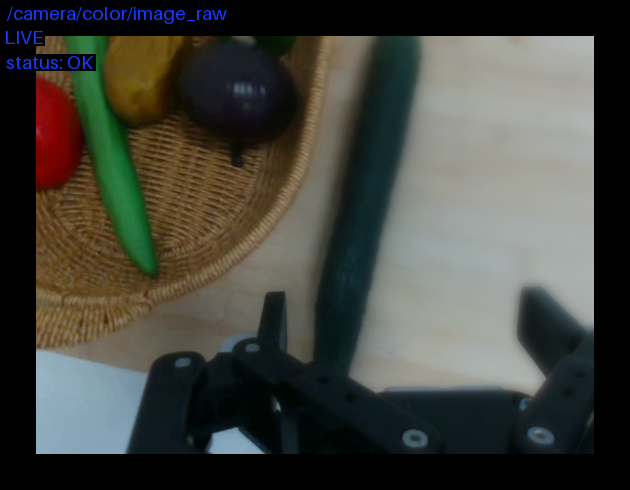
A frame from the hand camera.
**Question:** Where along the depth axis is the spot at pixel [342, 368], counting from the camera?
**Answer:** around 342 millimeters

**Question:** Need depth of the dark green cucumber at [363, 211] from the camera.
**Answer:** around 362 millimeters

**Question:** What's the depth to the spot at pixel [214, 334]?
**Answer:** around 365 millimeters

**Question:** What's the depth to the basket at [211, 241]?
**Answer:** around 384 millimeters

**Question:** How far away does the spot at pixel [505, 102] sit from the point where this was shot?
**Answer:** around 406 millimeters

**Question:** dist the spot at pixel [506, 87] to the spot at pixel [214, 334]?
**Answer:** around 287 millimeters

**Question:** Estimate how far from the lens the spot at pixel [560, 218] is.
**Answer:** around 377 millimeters

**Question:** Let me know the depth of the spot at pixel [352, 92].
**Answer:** around 417 millimeters

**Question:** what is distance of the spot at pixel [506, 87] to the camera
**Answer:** around 410 millimeters

